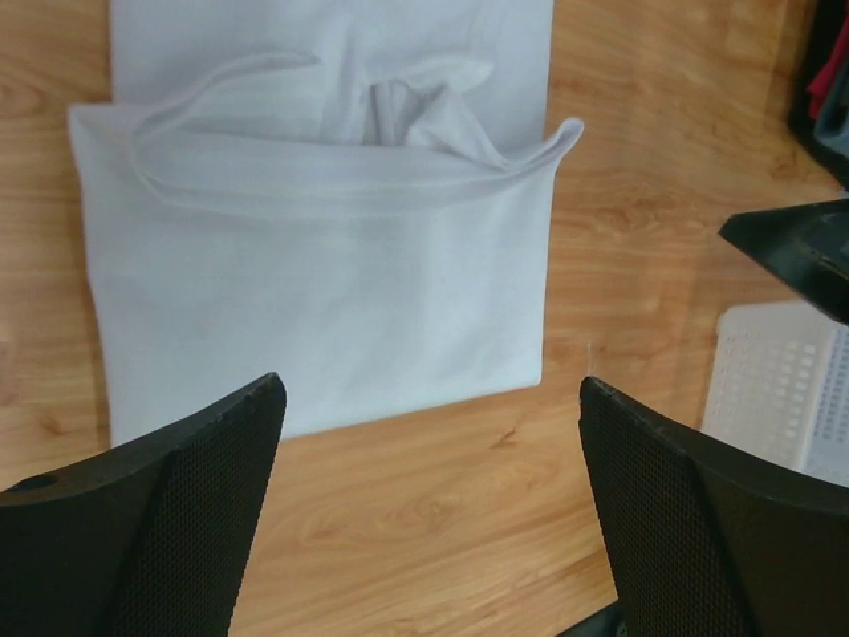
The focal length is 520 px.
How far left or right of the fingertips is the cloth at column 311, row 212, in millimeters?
It comes to 57 millimeters left.
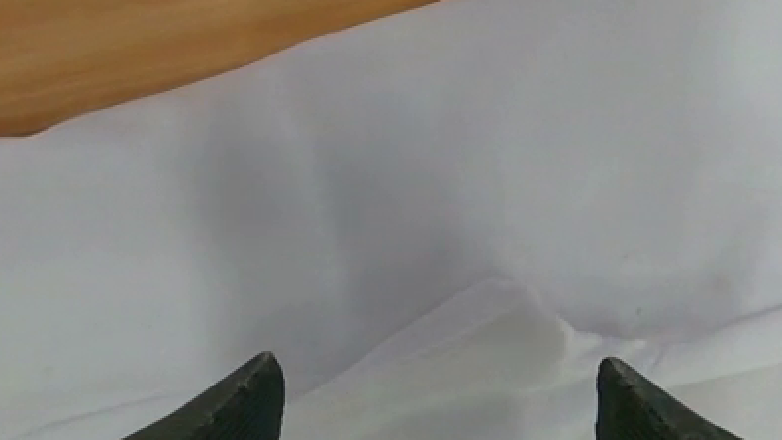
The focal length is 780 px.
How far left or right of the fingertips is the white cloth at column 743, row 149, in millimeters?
It comes to 74 millimeters right.
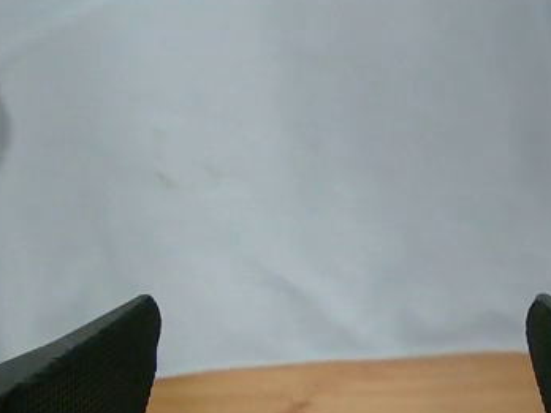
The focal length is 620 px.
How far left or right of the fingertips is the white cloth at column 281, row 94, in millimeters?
It comes to 35 millimeters left.
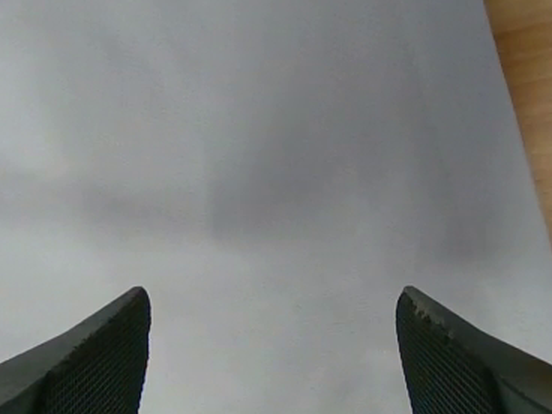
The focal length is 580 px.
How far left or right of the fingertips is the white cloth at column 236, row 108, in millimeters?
It comes to 11 millimeters left.
